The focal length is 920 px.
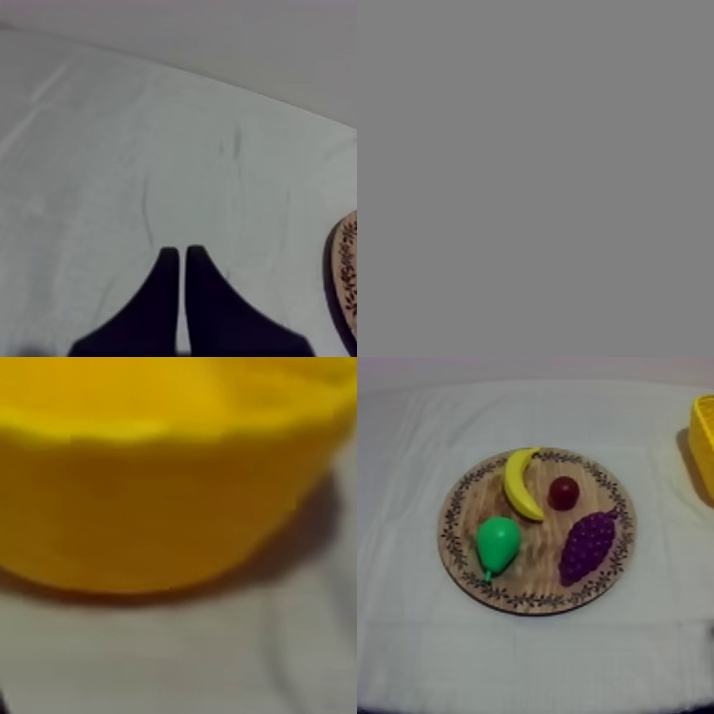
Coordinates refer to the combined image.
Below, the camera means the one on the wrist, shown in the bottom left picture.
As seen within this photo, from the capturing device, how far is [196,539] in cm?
32.8

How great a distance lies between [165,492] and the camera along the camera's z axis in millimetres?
295

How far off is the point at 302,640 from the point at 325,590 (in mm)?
27

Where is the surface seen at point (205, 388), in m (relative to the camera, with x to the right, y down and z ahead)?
(0.014, -0.070, 0.434)

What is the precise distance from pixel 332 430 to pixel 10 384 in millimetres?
182

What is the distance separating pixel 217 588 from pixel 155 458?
0.343ft

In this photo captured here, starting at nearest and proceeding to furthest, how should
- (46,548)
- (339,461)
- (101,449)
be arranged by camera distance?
(101,449) → (46,548) → (339,461)

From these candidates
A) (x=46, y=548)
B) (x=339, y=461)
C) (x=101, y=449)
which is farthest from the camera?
(x=339, y=461)

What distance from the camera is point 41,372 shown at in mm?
430

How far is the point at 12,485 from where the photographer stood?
0.954ft

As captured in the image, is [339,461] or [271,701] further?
[339,461]

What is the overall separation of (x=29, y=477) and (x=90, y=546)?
0.146ft

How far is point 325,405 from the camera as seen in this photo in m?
0.288

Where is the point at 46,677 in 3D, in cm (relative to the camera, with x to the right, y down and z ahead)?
(-4.9, 5.3, 33.5)

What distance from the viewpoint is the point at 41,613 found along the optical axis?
351 mm

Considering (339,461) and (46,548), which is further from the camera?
(339,461)

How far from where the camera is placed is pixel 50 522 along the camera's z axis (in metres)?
0.308

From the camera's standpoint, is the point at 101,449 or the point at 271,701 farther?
the point at 271,701

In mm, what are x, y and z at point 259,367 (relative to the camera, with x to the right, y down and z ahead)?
(38, -75, 410)

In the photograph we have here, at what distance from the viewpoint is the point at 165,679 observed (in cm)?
34.2

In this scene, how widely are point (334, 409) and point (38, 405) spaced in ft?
0.564

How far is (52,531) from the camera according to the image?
315 mm

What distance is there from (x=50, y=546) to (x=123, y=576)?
0.109 ft
